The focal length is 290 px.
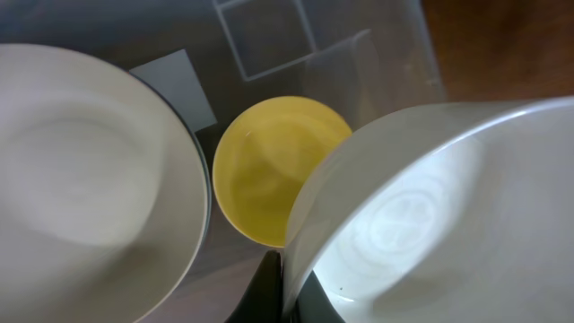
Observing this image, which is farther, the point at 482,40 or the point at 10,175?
the point at 482,40

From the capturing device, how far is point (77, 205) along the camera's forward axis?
236 millimetres

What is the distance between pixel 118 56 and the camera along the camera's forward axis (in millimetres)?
250

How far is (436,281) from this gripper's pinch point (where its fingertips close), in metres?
0.080

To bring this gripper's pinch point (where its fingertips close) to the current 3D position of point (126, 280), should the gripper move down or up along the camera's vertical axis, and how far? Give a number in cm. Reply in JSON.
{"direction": "down", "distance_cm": 5.7}

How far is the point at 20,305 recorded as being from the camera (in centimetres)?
20.7

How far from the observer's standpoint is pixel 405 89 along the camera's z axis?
0.995ft

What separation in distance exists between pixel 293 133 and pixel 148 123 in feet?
0.388

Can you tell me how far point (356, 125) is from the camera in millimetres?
298

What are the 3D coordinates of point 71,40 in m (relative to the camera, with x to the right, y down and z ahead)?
(-0.183, -0.102, 0.242)

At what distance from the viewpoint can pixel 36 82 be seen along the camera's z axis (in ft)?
0.661

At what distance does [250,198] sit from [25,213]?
176 mm

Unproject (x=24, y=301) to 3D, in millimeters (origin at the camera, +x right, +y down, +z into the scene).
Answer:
(-192, 101, 210)

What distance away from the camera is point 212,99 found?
0.879 feet

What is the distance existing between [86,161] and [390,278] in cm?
23.8

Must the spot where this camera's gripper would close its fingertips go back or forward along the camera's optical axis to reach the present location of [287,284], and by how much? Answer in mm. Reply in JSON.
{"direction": "back", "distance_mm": 24}

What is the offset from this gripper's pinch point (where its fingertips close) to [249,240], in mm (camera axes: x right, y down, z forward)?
(-38, 45, 196)

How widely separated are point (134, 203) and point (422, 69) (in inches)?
12.11

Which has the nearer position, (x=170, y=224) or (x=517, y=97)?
(x=170, y=224)

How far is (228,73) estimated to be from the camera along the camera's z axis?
26.8 cm

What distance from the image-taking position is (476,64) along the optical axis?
1.032 feet

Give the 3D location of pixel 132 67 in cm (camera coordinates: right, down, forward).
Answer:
(-13.7, -8.3, 25.3)

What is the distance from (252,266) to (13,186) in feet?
0.686

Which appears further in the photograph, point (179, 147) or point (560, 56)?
point (560, 56)

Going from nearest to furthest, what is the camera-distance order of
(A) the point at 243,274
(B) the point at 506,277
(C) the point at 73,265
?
(B) the point at 506,277 → (C) the point at 73,265 → (A) the point at 243,274

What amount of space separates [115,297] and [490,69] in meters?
0.418

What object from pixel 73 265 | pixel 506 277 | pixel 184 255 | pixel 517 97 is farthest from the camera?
pixel 517 97
